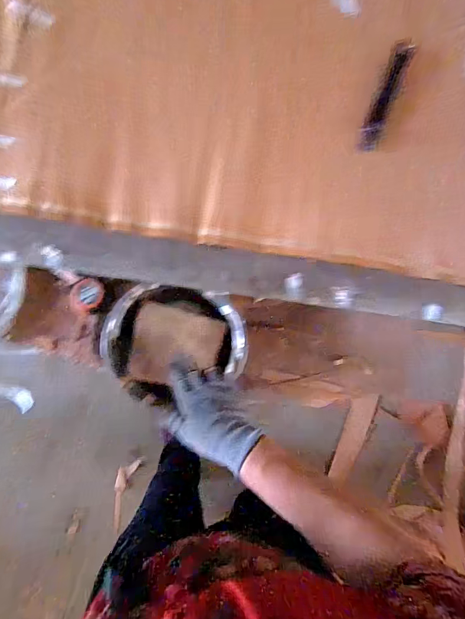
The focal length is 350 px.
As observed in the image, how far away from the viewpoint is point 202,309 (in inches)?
21.70

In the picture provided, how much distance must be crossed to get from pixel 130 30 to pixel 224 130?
16.6 centimetres

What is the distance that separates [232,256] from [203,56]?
0.249 meters

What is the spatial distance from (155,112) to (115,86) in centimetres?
5.5

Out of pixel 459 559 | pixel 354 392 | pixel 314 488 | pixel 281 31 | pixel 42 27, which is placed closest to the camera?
pixel 314 488

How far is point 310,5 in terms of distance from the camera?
45.9 cm

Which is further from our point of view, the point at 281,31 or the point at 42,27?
the point at 281,31

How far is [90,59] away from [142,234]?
0.214m

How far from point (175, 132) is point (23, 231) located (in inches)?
8.21

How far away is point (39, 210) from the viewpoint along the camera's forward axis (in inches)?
15.38

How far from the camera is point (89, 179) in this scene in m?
0.405

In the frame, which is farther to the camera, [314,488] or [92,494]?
[92,494]

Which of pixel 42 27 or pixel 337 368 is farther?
pixel 337 368

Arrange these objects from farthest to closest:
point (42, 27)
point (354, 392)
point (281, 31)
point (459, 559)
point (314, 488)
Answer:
point (459, 559)
point (354, 392)
point (281, 31)
point (42, 27)
point (314, 488)

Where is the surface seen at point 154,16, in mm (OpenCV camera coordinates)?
(-94, -356, 424)

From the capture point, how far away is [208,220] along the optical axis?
414 millimetres

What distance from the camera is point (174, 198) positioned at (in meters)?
0.418

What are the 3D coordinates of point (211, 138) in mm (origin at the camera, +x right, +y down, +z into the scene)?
(-25, -204, 416)

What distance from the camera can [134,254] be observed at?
41.8cm

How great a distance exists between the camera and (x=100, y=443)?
119.6 cm

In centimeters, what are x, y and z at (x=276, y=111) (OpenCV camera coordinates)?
(5.4, -24.3, 42.7)

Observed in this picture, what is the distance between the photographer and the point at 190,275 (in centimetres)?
42.1

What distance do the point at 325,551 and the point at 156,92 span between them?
0.531m
